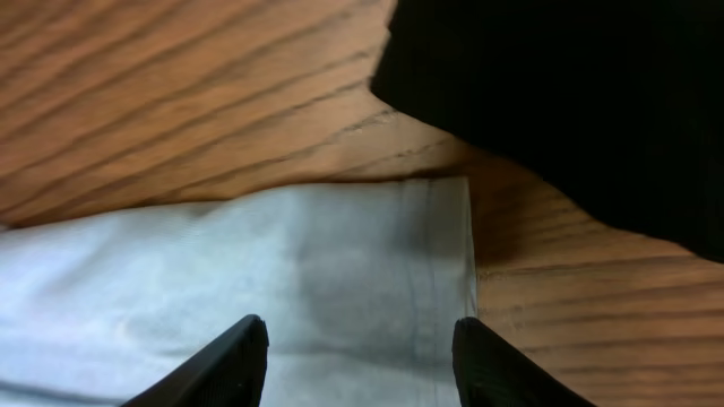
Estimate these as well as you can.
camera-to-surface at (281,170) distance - 11.4cm
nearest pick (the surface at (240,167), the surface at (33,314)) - The surface at (240,167)
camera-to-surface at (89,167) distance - 12.8cm
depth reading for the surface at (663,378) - 10.9cm
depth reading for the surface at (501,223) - 10.5cm
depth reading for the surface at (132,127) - 12.0cm
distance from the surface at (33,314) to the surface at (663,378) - 23.0cm
